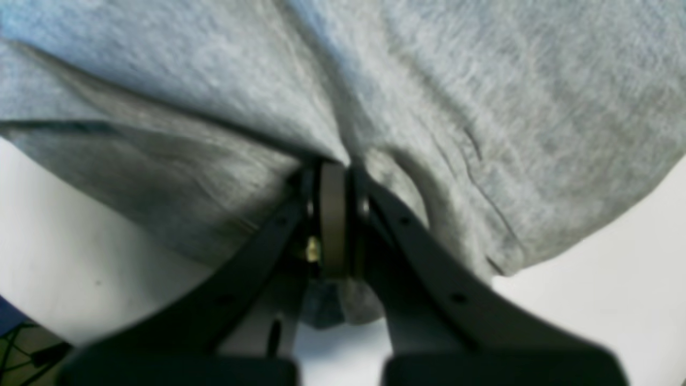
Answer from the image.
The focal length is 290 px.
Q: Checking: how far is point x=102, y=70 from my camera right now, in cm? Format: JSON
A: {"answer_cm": 9.7}
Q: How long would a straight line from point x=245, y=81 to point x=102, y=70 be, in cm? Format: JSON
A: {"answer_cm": 4.9}
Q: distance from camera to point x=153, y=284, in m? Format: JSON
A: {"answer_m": 0.136}
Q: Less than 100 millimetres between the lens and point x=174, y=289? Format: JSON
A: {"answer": false}
